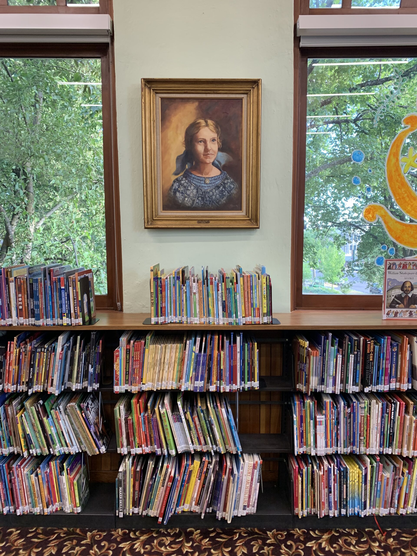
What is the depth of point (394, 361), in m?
1.752
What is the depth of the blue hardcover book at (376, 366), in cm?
174.8
